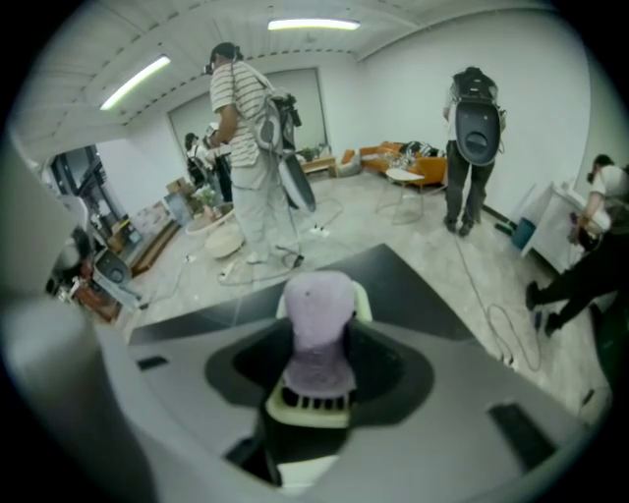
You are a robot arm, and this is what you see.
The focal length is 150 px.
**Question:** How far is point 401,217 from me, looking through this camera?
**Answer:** 1.58 m

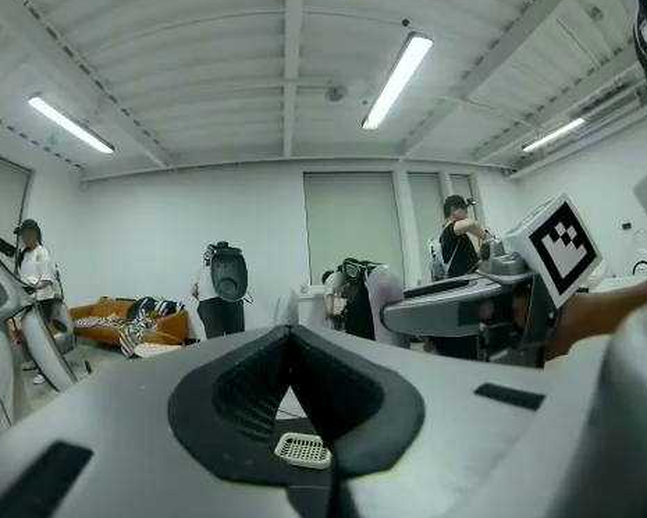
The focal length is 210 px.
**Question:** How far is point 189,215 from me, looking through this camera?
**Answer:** 2.76 m

